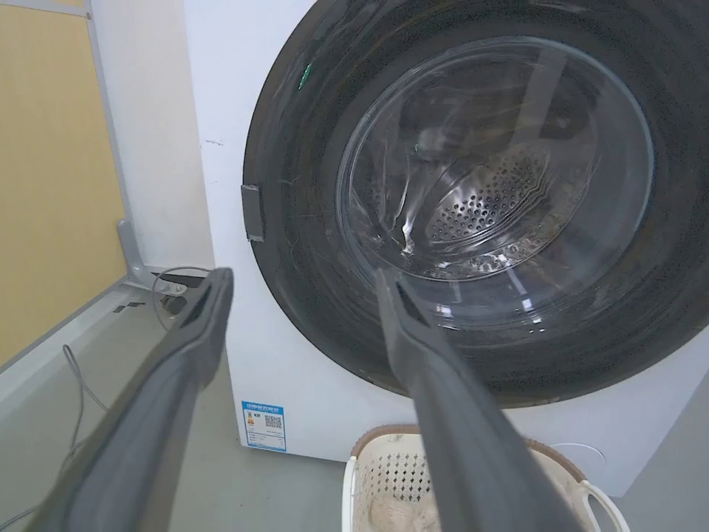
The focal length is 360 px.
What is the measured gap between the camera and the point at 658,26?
0.288 m

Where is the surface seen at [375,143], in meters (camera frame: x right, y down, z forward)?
(0.022, -0.133, 0.395)

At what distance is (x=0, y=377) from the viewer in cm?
68.2

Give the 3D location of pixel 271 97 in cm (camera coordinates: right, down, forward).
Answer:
(-7.8, -15.9, 33.0)

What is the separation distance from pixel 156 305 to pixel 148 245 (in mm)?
193

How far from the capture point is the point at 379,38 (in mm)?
311

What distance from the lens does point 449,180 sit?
0.427 metres

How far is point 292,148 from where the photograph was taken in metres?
0.356

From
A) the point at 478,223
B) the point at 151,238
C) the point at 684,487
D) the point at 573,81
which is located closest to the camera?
the point at 573,81

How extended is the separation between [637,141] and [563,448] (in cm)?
41.6

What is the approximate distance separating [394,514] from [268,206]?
1.514ft

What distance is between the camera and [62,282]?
0.811 metres

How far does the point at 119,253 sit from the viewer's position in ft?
3.249

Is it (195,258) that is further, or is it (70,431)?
(195,258)

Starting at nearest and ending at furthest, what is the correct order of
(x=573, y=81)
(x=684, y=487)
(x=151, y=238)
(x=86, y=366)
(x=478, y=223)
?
(x=573, y=81) < (x=478, y=223) < (x=684, y=487) < (x=86, y=366) < (x=151, y=238)

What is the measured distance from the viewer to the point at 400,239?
18.17 inches

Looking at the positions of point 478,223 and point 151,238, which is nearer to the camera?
point 478,223

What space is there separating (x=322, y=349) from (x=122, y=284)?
0.897 metres

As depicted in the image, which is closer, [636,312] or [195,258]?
[636,312]

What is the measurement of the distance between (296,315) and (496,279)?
25.3 cm

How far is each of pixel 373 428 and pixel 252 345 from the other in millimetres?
204

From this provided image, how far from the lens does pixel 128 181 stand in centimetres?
97.2

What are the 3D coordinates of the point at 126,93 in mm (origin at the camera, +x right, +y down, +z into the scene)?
(-588, -448, 854)
